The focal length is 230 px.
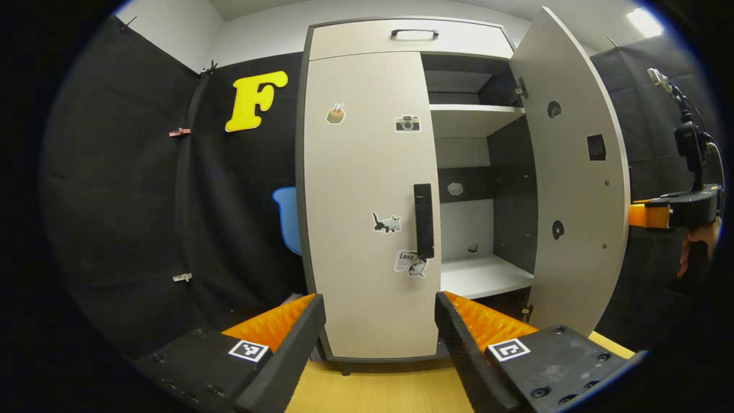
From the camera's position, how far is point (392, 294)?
43.6 centimetres

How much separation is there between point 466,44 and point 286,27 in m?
1.25

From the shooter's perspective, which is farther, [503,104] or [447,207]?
[447,207]

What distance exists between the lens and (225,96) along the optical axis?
813 mm

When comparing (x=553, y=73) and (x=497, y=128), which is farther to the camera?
(x=497, y=128)

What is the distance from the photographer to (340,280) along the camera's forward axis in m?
0.44

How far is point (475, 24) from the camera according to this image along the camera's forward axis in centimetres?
37.7

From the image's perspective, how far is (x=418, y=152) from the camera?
40.7 centimetres

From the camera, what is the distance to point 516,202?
1.730ft

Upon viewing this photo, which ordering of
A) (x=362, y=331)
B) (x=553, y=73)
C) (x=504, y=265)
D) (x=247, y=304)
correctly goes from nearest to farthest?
(x=553, y=73) → (x=362, y=331) → (x=504, y=265) → (x=247, y=304)

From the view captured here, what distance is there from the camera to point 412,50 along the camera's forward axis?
401 millimetres

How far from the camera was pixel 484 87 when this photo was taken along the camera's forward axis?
0.58 m

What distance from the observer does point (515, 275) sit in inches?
18.51

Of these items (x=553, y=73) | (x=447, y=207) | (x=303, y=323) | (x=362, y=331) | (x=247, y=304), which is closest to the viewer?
(x=303, y=323)

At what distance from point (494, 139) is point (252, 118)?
0.94m

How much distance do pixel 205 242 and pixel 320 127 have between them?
835 millimetres

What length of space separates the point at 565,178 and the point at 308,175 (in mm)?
486

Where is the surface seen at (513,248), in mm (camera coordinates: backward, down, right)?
(-553, 146, 415)

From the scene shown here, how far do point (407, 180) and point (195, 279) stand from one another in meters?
1.06

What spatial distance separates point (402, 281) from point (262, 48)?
1.50 m

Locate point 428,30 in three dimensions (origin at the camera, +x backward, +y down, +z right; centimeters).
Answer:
(-38.7, -48.2, 14.4)

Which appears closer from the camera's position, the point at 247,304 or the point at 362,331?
the point at 362,331

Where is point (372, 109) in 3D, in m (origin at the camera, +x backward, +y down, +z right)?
(-0.412, -0.215, 0.008)
